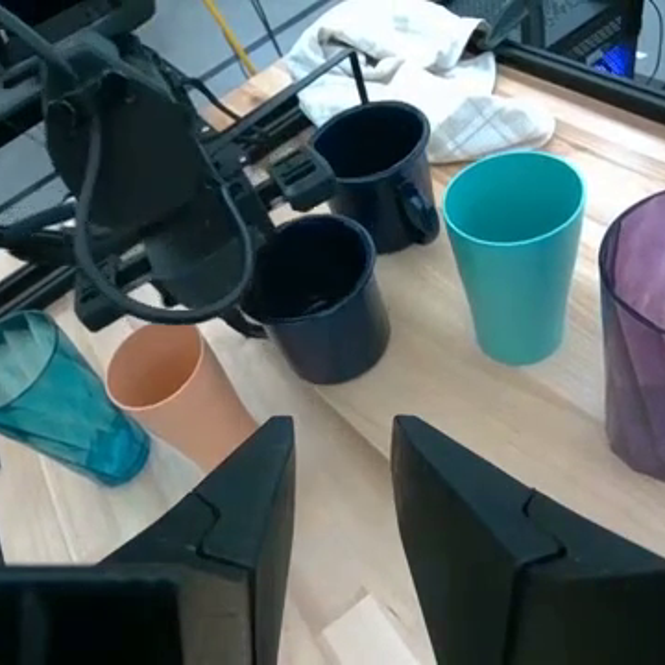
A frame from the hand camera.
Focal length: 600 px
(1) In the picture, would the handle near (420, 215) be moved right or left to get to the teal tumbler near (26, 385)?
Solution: left
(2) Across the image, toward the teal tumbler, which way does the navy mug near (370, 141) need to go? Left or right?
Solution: left
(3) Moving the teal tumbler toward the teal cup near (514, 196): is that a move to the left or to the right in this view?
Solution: right
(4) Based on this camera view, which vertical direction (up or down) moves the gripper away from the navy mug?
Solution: down
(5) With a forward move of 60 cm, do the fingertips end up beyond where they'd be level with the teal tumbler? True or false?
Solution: true
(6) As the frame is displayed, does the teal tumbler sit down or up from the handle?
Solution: down
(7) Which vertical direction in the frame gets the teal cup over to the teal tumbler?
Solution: down
